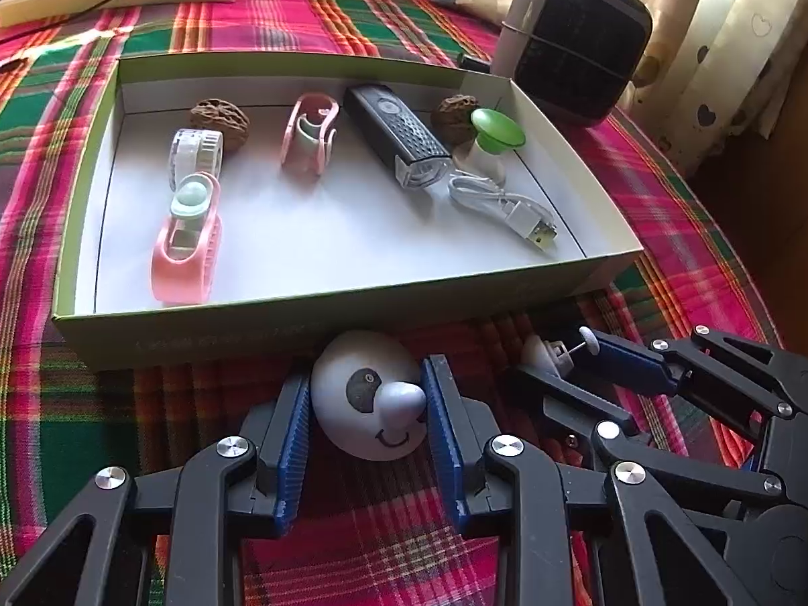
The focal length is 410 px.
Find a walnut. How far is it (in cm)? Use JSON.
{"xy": [223, 116], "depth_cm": 16.6}
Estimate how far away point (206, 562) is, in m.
0.048
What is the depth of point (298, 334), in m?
0.124
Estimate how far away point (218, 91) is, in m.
0.194
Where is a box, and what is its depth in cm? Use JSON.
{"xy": [327, 255], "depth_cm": 16.4}
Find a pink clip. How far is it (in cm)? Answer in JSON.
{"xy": [308, 131], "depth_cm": 19.0}
